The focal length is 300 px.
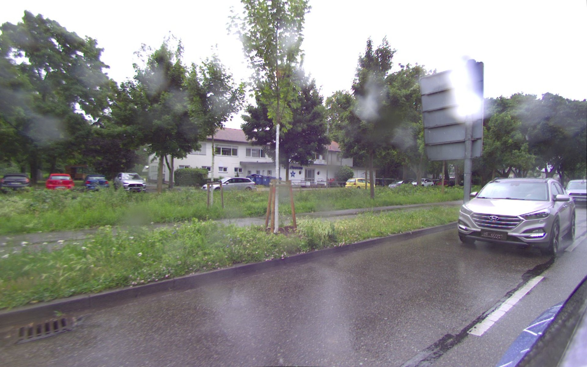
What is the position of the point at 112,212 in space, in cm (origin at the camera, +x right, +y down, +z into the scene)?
(-572, 100, 978)

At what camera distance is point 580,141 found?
37.3 m

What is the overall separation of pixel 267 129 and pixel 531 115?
1544 inches

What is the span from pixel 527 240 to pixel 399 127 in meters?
9.71

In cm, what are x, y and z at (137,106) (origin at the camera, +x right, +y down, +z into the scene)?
(-827, -386, 1648)

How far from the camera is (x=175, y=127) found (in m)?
16.3

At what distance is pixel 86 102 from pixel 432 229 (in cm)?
4202

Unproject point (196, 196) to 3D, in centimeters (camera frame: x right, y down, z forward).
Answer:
(-355, 61, 1161)

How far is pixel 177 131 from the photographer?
18.2m

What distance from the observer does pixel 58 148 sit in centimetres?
2809

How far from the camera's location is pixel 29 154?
2932 cm

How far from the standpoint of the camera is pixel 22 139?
29.2 metres

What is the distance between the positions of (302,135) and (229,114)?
1172 centimetres

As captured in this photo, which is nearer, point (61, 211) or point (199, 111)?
point (61, 211)

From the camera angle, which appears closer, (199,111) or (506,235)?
(506,235)

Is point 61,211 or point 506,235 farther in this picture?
point 61,211

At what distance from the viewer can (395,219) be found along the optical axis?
9574 mm

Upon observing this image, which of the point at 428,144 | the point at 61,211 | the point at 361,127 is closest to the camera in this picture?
the point at 61,211

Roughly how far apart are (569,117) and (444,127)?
3546 centimetres

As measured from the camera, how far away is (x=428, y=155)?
16.4 m

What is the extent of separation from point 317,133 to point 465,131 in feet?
41.5

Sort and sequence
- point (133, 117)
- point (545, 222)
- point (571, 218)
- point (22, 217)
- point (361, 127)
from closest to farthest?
1. point (545, 222)
2. point (571, 218)
3. point (22, 217)
4. point (361, 127)
5. point (133, 117)

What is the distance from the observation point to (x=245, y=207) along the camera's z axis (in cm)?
1221
